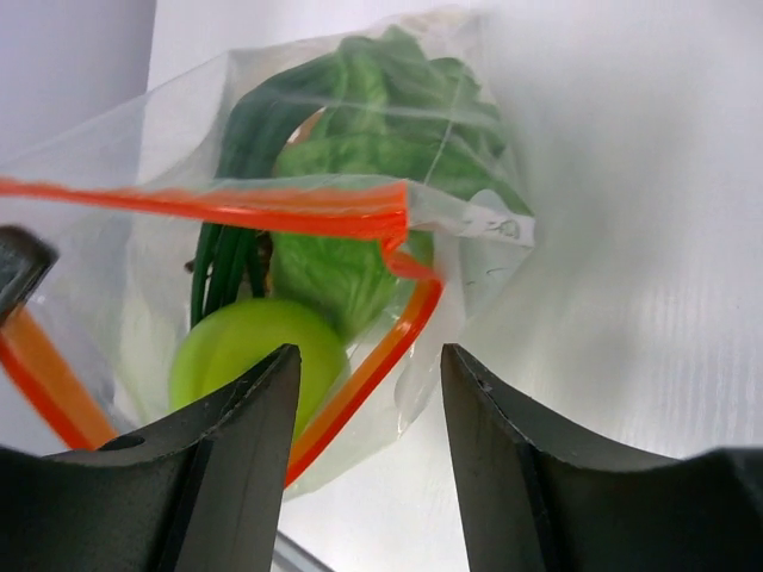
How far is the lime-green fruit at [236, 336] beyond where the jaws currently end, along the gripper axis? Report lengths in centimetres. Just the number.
2.9
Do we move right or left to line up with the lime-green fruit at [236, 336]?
left
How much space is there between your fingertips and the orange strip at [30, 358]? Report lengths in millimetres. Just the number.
95
